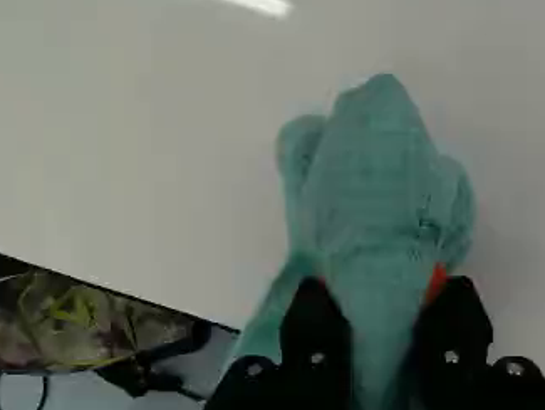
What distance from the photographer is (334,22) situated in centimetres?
24.2

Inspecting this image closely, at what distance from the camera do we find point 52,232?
279 millimetres

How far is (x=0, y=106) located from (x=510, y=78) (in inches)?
12.30

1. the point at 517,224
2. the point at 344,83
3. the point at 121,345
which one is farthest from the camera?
the point at 121,345

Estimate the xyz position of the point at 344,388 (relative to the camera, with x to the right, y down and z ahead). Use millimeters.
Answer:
(22, 55, 120)

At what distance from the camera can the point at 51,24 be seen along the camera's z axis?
0.967 feet

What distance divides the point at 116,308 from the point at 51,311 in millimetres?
151

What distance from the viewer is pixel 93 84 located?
0.924 ft

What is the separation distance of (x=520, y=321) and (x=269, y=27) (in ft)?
0.748

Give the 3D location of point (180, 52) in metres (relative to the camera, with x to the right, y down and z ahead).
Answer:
(-0.054, -0.094, 0.268)

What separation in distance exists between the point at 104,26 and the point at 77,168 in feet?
0.299

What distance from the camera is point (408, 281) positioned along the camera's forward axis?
12.6 cm

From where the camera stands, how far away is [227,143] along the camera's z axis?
25.4 cm

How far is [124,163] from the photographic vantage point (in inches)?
10.65

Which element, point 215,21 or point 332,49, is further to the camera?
point 215,21

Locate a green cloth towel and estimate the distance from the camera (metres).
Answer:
[374, 173], 0.151 metres

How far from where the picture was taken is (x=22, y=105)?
292mm
